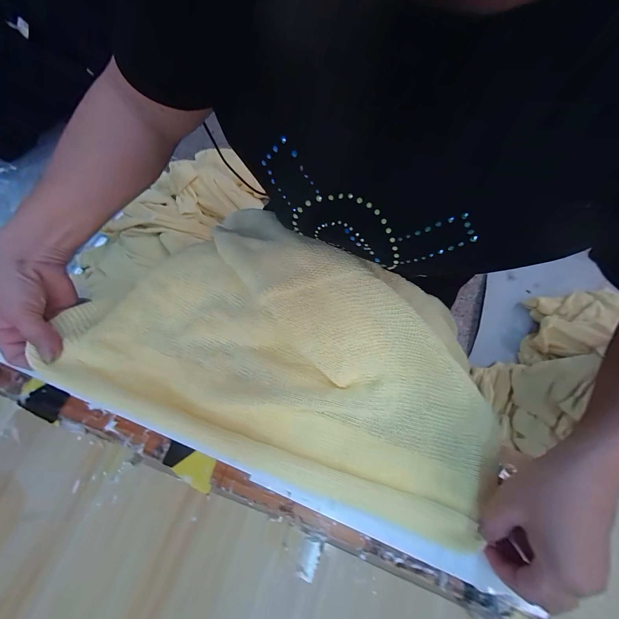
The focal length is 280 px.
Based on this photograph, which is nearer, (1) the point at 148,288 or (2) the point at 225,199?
(1) the point at 148,288

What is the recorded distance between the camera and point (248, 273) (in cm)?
29.4

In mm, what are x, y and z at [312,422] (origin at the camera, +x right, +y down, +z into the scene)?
(3, 119, 290)

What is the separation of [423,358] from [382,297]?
7.7 centimetres

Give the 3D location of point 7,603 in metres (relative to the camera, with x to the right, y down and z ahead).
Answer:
(-0.285, 0.277, 0.260)

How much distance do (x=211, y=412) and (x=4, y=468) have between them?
9.25 inches

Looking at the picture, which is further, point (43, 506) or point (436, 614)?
point (43, 506)

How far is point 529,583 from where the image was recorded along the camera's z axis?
20.2 centimetres

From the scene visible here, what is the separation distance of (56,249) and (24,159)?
1.93 metres

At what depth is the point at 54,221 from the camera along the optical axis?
0.909 ft

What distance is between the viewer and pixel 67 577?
265 mm

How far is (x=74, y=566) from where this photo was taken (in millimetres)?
269

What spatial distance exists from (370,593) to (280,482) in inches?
4.98

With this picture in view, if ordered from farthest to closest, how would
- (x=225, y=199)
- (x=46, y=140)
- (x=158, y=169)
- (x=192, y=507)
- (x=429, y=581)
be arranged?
1. (x=46, y=140)
2. (x=225, y=199)
3. (x=158, y=169)
4. (x=192, y=507)
5. (x=429, y=581)

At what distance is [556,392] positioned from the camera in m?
0.81

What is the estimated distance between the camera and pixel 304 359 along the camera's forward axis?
1.010 ft

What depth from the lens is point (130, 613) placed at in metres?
0.26

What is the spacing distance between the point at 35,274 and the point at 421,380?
39.8 centimetres

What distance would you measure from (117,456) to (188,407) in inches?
3.88

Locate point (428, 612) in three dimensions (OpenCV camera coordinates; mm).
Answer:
(107, 274, 250)

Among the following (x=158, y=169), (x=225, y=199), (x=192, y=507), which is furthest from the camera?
(x=225, y=199)

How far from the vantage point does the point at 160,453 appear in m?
0.29

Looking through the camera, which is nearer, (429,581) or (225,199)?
(429,581)
